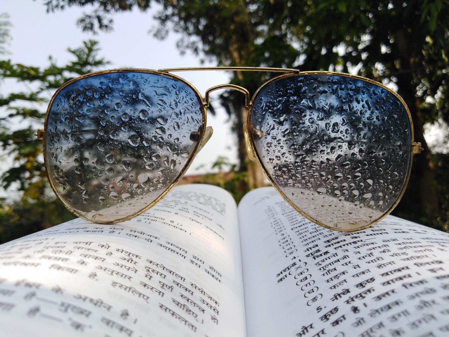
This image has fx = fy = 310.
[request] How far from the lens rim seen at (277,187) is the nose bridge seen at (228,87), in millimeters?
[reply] 42
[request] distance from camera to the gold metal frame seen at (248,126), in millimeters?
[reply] 115
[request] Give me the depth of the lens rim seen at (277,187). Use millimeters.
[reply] 113
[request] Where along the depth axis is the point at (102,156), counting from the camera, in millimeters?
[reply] 111
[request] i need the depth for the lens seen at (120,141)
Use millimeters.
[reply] 111
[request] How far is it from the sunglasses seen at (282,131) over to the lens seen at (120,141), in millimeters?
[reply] 58
